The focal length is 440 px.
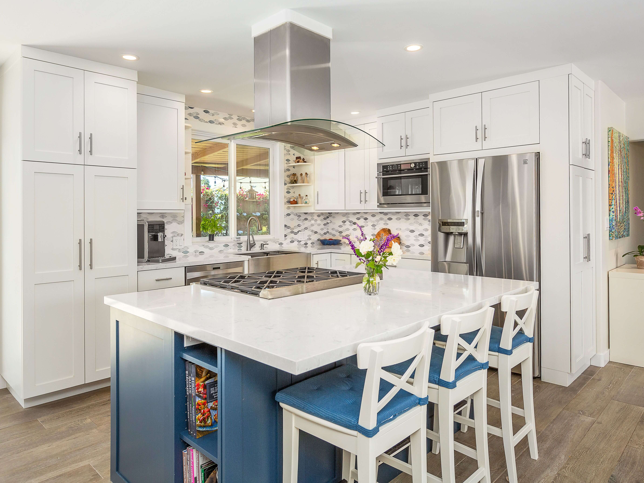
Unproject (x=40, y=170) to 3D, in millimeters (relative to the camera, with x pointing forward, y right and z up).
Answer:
(3012, -1938, 488)

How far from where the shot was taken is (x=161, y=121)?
3.90m

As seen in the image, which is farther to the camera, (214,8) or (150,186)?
(150,186)

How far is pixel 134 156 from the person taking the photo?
3.48m

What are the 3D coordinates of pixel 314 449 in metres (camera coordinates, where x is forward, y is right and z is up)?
(1.87, -0.03, -0.89)

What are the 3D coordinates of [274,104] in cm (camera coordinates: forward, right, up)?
(246, -27, 77)

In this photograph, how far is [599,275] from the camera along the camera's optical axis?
152 inches

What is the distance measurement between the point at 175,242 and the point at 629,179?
479cm

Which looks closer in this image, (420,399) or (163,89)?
(420,399)

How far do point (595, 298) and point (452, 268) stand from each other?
1265 millimetres

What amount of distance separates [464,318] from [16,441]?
8.78 feet

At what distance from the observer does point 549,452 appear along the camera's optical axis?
2.40m

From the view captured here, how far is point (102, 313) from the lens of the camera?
3.35m

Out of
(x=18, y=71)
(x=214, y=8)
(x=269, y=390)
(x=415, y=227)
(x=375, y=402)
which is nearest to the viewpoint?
(x=375, y=402)

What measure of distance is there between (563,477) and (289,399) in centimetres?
158

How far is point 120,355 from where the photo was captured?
210 cm

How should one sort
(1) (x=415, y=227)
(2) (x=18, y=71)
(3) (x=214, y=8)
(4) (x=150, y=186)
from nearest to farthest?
1. (3) (x=214, y=8)
2. (2) (x=18, y=71)
3. (4) (x=150, y=186)
4. (1) (x=415, y=227)

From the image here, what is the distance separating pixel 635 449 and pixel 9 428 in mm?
3744

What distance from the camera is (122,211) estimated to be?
343 centimetres

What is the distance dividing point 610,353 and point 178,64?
14.8ft

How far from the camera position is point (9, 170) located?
320cm

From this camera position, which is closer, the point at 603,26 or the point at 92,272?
the point at 603,26

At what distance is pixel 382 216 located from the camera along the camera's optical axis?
5.39 m
